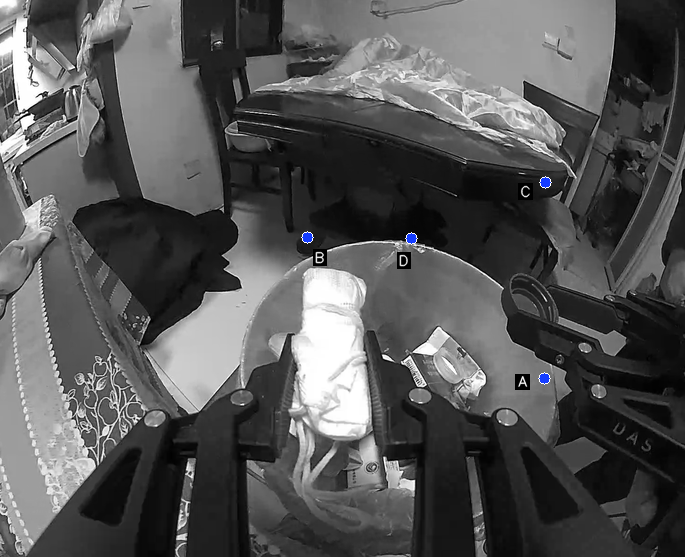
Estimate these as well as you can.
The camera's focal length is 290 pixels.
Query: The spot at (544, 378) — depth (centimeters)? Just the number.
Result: 18.2
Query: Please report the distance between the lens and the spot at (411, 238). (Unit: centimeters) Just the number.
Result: 117.1
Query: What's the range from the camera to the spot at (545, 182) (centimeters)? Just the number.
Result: 49.7
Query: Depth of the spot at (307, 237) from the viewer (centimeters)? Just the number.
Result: 135.3
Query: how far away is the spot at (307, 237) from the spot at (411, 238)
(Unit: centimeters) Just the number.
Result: 49.1
